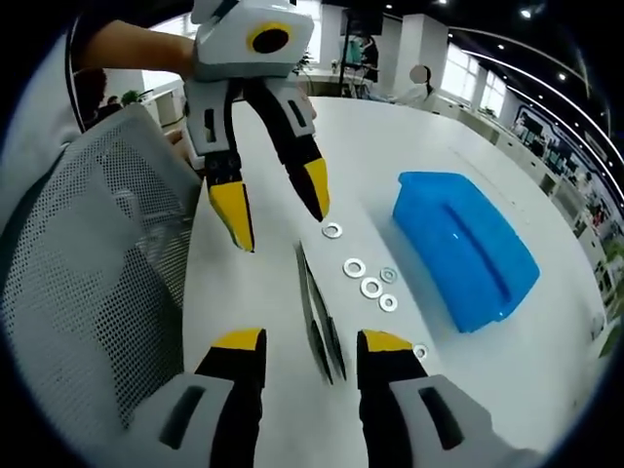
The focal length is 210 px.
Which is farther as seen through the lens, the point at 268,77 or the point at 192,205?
the point at 192,205

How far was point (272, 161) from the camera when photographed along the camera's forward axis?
0.289 metres

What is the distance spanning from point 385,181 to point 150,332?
336mm

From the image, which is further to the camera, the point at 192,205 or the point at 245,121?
the point at 245,121

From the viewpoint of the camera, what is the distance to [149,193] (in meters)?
0.190

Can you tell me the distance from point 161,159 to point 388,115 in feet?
2.100

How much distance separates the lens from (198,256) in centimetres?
17.2

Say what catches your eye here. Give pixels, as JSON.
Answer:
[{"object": "dark ceiling", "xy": [487, 38]}, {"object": "grey mesh-backed chair", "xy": [97, 264]}]

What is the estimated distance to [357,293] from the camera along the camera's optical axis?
0.161 meters

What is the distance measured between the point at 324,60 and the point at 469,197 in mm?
3628

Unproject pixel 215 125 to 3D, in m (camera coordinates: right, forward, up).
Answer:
(-0.063, 0.107, 0.072)

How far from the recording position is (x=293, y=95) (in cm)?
13.6

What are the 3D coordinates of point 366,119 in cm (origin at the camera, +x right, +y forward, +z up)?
(14.2, 48.1, 32.4)

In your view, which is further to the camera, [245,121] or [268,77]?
[245,121]

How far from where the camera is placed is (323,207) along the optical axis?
0.159 m

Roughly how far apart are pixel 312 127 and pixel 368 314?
0.507 ft

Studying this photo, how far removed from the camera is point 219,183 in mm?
114

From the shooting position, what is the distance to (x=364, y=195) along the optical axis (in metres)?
0.246
